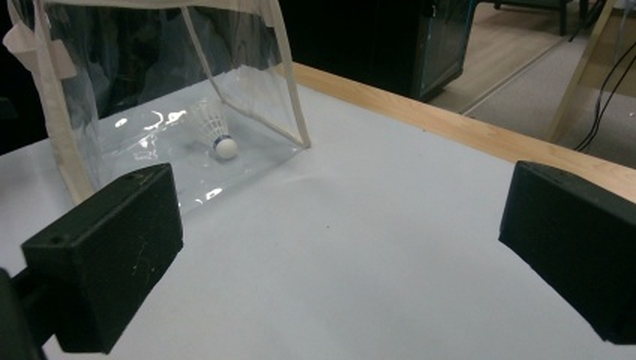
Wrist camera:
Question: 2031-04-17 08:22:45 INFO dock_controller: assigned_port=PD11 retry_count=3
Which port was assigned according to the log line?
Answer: PD11

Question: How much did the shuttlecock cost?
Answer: The photo can't tell me what it cost.

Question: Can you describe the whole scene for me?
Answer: Two dark gripper fingers reach in from the left and right over a pale tabletop with a wooden edge. Toward the upper left stands a clear plastic bag-like container with cream edging, and a white shuttlecock can be seen through it. Beyond the table there is dark furniture, a patch of floor and some black cables.

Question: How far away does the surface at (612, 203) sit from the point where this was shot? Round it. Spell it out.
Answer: Seven centimetres

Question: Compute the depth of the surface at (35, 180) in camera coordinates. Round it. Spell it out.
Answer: Forty centimetres

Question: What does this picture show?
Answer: It shows a white shuttlecock in or behind a clear plastic bag-like container with pale edging, on a light-coloured table, with two dark gripper fingers in the foreground.

